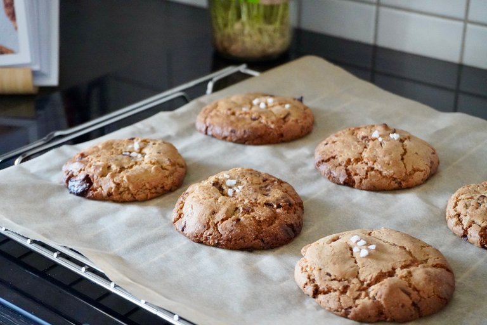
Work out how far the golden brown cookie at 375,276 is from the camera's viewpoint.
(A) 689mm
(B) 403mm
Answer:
A
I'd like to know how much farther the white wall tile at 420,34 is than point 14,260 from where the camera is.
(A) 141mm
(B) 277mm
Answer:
B
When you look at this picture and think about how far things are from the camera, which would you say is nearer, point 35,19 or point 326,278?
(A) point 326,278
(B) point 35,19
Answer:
A
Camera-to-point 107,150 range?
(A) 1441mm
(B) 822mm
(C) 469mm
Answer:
B
